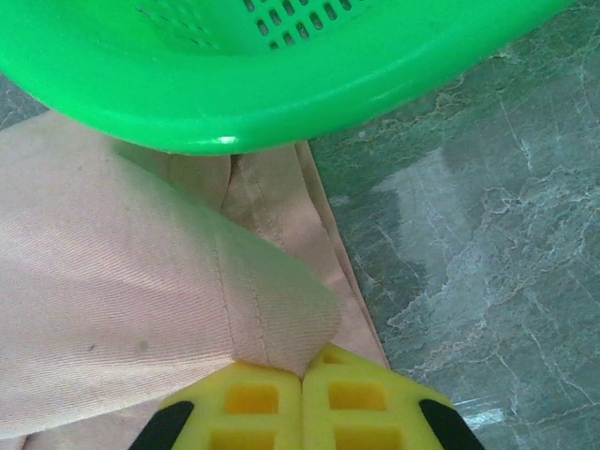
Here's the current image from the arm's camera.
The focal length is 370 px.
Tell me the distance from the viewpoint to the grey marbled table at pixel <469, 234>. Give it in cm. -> ~14.5 cm
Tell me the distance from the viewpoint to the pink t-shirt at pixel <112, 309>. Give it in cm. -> ~10.6 cm
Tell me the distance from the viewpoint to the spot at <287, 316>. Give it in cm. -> ~8.7 cm
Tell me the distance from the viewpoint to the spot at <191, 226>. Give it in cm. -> ~10.7 cm
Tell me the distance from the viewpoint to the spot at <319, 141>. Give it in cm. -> ~15.3 cm
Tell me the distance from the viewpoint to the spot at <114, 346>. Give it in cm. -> ~10.5 cm
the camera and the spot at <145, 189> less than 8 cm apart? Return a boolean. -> False
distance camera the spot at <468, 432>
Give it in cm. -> ~5.5 cm
